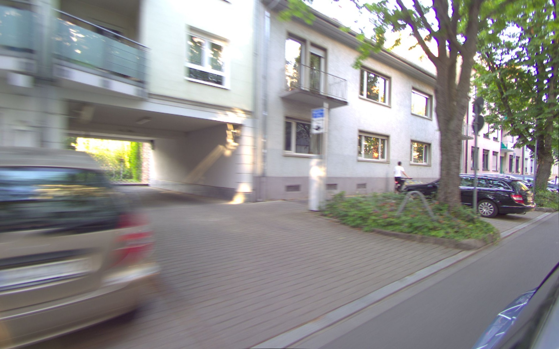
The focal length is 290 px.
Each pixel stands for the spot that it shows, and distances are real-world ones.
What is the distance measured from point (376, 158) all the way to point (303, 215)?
9263 millimetres

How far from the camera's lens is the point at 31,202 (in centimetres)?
215

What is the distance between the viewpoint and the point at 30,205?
6.83 ft

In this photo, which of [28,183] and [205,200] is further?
[205,200]

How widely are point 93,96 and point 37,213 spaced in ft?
20.8

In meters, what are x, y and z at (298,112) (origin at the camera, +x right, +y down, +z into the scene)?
(0.94, -2.30, 11.79)

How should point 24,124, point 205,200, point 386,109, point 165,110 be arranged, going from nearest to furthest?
point 24,124, point 165,110, point 205,200, point 386,109

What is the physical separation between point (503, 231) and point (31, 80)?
465 inches

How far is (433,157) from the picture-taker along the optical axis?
19.9 meters

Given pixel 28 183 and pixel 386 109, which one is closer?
pixel 28 183

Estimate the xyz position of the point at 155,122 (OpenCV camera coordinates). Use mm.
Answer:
(-4738, -1857, 11343)

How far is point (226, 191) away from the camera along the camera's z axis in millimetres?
11075

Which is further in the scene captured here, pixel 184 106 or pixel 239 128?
pixel 239 128

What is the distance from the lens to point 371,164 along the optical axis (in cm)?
1515

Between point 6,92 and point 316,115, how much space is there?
7621 mm

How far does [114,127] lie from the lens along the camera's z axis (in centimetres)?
1220

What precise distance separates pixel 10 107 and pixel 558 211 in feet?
60.9

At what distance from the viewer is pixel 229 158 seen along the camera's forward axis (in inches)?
433

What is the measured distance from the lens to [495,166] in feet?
94.8

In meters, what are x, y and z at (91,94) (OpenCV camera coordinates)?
(-4.62, -1.84, 7.23)

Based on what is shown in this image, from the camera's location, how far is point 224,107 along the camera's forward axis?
31.4ft

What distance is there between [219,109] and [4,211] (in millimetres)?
7801

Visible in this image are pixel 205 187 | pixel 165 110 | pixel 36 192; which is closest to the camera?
pixel 36 192
